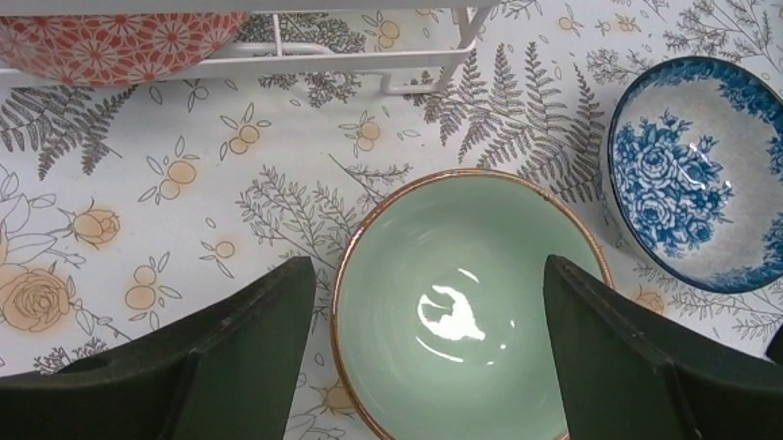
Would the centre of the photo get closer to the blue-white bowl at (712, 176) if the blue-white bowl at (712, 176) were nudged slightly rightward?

No

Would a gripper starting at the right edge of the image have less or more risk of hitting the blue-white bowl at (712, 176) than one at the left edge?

More

